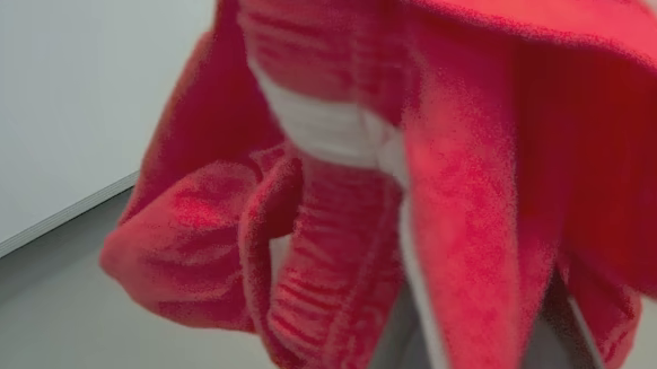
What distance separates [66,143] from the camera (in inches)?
34.15

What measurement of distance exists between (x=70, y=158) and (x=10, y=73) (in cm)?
14.1

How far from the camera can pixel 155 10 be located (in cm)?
86.2

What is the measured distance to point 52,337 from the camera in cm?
82.9

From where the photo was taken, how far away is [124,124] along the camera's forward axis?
35.98 inches

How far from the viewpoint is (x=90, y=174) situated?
91.3cm

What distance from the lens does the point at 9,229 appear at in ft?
2.850

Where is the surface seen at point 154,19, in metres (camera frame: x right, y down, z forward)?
(-0.236, -0.230, 0.867)

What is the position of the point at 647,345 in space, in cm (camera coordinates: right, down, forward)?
(43.5, 22.6, 71.0)

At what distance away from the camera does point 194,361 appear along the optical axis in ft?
2.538

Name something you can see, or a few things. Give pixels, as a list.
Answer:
- hanging clothing (465, 82)

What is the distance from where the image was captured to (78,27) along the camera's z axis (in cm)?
80.7
